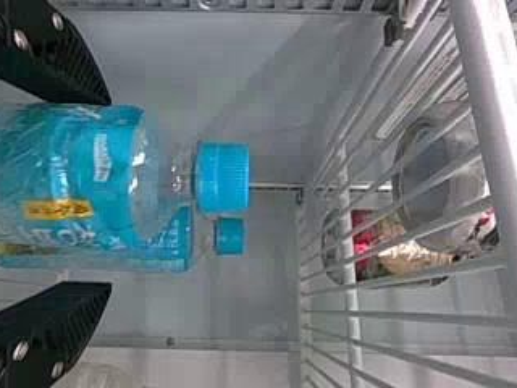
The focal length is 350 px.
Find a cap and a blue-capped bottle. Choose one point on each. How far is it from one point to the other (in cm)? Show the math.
Cap: at (220, 181), depth ≈ 14.8 cm
Blue-capped bottle: at (197, 238), depth ≈ 28.4 cm
Difference in the image plane ≈ 4.8 cm
Depth difference = 28.4 - 14.8 = 13.6 cm
Total distance = sqrt(difference in the image plane^2 + depth difference^2) = sqrt(4.8^2 + 13.6^2) = 14.4 cm
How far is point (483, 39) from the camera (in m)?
0.10
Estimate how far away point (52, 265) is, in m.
0.28
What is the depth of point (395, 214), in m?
0.28
